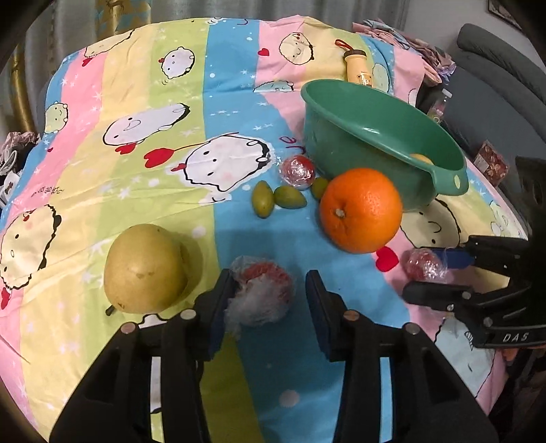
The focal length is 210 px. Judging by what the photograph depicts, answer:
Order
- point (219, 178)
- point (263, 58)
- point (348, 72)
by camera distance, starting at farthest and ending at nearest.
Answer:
point (348, 72), point (263, 58), point (219, 178)

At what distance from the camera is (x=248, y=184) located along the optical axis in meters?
0.20

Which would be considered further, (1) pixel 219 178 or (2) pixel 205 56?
(2) pixel 205 56

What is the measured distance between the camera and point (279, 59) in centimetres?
37.0

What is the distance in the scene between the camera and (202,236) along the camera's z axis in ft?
0.52

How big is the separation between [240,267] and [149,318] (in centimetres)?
7.8

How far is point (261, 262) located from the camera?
0.392 ft

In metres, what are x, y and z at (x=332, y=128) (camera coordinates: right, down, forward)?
(0.049, -0.078, 0.155)

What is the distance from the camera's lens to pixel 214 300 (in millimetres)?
87

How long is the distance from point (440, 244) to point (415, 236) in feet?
0.12

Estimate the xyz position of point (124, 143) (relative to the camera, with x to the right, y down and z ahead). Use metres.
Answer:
(-0.224, -0.119, 0.239)

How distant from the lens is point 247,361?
0.340 feet

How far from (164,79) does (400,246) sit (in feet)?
1.68

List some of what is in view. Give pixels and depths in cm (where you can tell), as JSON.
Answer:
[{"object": "cartoon-print cloth", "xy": [137, 102], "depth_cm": 32.7}, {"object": "yellow bottle", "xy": [357, 66], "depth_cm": 38.5}, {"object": "yellow-green pear", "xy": [145, 269], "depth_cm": 9.0}, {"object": "grey sofa", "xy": [495, 85]}]

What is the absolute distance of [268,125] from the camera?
0.28 metres

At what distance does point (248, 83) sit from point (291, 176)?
1.186ft

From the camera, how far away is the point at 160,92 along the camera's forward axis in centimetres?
34.2

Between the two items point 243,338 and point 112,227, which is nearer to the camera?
point 243,338
